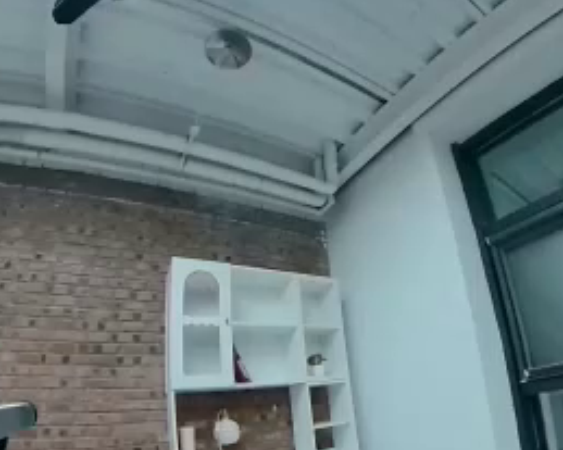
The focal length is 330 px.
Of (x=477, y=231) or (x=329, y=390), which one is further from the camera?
(x=329, y=390)

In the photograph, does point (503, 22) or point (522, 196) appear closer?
point (503, 22)

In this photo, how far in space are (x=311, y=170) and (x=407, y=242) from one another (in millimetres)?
1090

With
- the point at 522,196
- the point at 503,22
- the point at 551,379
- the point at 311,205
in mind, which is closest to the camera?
the point at 551,379

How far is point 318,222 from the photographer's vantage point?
2812 millimetres

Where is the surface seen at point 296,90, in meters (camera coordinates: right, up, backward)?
(0.073, 0.868, -2.171)

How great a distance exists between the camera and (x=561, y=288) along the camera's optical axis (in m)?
1.203

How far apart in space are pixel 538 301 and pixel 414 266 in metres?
0.713

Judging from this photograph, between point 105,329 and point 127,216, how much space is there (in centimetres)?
71.0

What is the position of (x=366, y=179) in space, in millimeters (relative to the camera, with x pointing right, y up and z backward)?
(604, 349, -2405)

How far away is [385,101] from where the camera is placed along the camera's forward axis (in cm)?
220.0

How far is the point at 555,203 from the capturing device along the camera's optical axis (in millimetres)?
1289

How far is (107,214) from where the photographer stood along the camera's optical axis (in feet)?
6.793

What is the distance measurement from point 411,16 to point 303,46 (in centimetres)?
61.5

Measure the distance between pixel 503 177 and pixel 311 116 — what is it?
1343mm

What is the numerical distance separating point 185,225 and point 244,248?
42.1 cm

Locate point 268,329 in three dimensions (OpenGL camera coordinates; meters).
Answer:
(-0.091, -0.595, -1.871)

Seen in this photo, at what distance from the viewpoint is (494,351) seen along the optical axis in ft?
4.164

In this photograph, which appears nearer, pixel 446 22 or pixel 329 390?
pixel 446 22

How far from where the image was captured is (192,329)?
1639 millimetres

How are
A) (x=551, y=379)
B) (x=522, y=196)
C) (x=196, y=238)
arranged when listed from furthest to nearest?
(x=196, y=238)
(x=522, y=196)
(x=551, y=379)

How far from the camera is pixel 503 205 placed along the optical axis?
1741 mm

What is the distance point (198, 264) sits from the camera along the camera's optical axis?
5.879 ft
